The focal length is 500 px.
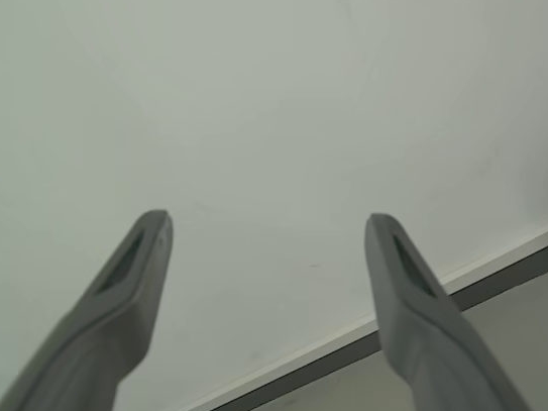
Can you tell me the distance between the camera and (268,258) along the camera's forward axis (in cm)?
75.0

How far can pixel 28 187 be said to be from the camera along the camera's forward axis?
726mm

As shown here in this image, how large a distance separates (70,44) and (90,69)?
0.121ft

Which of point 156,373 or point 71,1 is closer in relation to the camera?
point 71,1

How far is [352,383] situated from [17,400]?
79.8 cm

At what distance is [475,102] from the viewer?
0.606 m

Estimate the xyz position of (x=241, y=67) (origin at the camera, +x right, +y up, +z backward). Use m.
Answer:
(-0.040, 0.172, -0.611)

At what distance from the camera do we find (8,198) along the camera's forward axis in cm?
74.0

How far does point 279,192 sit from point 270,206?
25 millimetres

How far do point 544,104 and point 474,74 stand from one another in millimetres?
98

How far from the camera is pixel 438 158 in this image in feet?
2.120

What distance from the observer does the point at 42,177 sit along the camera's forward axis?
716 mm

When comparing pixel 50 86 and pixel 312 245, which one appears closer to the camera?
pixel 50 86

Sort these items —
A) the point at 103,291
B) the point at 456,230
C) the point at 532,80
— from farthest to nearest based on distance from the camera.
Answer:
the point at 456,230 → the point at 532,80 → the point at 103,291

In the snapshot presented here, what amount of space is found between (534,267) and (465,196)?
0.157 m

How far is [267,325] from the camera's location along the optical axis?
817mm

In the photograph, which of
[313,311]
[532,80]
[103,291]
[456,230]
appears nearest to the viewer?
[103,291]

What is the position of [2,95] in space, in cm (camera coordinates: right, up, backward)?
(-36.5, 14.8, -65.7)

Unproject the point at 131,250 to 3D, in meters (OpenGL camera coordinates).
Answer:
(-0.027, -0.009, -0.094)

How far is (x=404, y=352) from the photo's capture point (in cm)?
8.6

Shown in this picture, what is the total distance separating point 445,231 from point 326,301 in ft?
0.701

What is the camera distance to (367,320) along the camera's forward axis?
78.0 cm

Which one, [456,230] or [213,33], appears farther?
[456,230]
